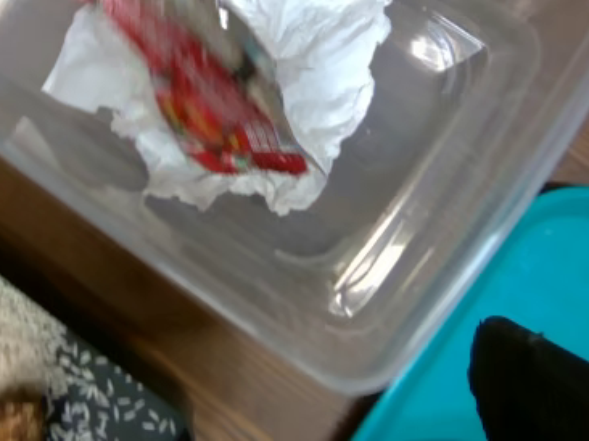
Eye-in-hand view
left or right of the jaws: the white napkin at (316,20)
Looks like right.
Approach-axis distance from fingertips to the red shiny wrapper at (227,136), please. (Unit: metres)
Approximately 0.132 metres.
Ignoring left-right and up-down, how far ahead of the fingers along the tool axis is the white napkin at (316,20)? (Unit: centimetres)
About 19.4 centimetres.
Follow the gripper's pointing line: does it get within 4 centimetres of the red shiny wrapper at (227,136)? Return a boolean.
true
